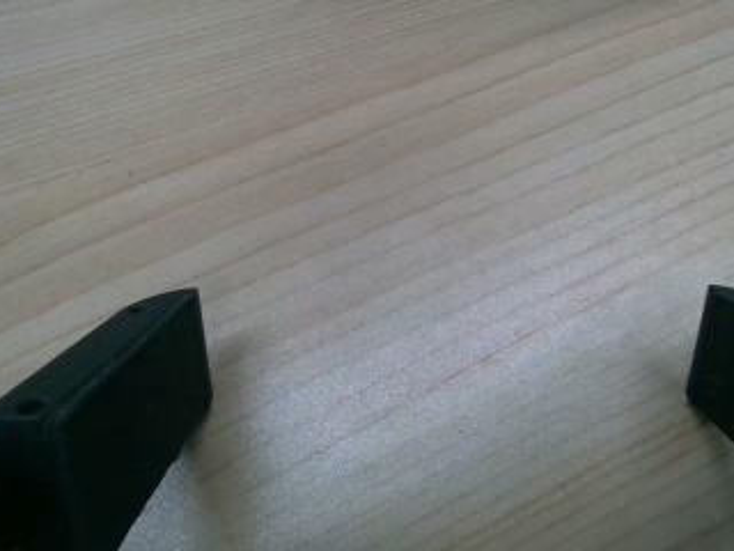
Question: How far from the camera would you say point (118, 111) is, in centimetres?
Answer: Close to 18.1 centimetres.

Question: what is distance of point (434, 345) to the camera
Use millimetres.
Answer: 133 millimetres.

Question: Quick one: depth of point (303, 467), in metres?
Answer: It's 0.122 metres away.

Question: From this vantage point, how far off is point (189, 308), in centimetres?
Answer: About 9.2 centimetres.

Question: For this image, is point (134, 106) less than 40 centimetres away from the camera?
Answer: Yes.

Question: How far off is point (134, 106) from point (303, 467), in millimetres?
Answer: Just about 140 millimetres.

